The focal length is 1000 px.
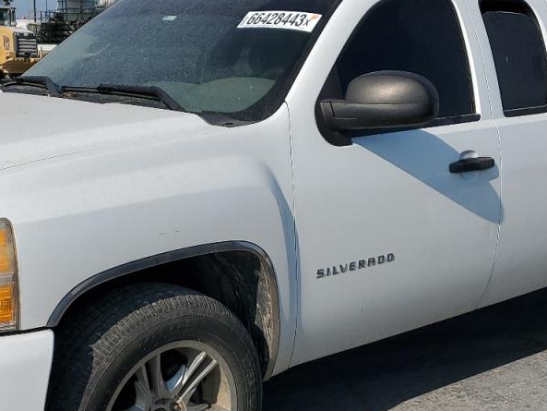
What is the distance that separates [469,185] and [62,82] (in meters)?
1.80

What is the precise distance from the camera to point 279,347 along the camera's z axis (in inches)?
142

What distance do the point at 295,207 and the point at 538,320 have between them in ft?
10.7

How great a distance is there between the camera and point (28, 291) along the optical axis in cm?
277

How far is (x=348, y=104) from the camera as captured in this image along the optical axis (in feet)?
12.0

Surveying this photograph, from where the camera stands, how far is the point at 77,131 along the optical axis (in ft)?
10.8

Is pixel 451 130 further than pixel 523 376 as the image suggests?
No

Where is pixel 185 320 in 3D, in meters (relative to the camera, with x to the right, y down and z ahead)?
(-0.28, 0.37, 3.15)

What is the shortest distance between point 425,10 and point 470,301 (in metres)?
1.29

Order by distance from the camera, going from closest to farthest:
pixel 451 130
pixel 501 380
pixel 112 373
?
pixel 112 373 → pixel 451 130 → pixel 501 380

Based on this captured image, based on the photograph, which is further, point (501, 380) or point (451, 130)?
point (501, 380)

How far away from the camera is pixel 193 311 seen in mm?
3186

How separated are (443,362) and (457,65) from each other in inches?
67.1

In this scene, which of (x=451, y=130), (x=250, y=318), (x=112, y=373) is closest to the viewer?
(x=112, y=373)

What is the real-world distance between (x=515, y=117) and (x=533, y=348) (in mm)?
1655

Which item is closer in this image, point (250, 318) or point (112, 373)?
point (112, 373)

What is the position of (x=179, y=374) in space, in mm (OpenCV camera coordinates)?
(-313, 562, 3284)

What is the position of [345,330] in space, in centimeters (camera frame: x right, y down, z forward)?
(28, 49, 389)

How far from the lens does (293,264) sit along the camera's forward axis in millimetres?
3566

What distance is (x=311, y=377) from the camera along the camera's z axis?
503 centimetres

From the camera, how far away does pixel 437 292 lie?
4.24m

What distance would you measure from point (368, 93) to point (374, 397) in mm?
1769

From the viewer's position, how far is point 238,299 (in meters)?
3.58
